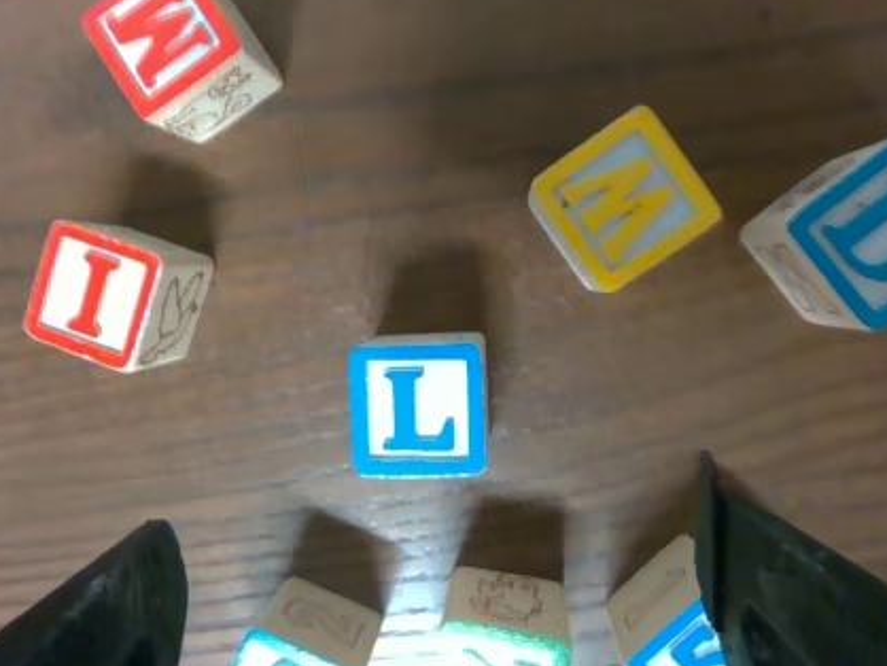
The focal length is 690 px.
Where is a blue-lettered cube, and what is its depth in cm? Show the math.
Location: (416, 372)
Endpoints: (415, 337), (422, 479)
Span in the image = sqrt((422 - 415)^2 + (479 - 337)^2) = 142 px
True span ≈ 3.2 cm
Distance = focal length * true span / span in the image = 690 * 3.2 / 142 = 15.5 cm
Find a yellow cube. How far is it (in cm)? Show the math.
Location: (620, 200)
Endpoints: (559, 246), (684, 159)
Span in the image = sqrt((684 - 559)^2 + (246 - 159)^2) = 152 px
True span ≈ 3.2 cm
Distance = focal length * true span / span in the image = 690 * 3.2 / 152 = 14.5 cm
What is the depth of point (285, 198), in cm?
18.7
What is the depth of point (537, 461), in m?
0.182
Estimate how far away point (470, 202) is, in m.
0.182
